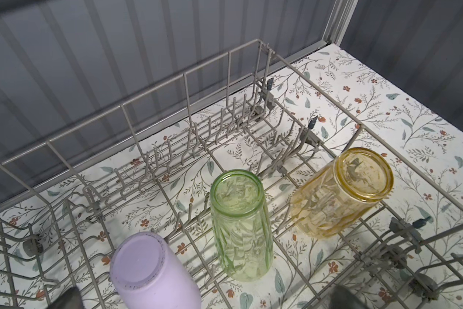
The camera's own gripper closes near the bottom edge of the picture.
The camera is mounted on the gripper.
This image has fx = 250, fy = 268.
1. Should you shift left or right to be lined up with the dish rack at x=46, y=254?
Left
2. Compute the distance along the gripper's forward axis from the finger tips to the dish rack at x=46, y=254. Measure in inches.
9.6 in
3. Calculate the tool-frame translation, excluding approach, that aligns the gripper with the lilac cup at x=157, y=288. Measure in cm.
Left by 4.6 cm / down by 12.3 cm
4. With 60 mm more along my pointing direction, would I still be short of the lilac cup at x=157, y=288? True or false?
True
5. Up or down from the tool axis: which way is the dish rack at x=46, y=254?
Down
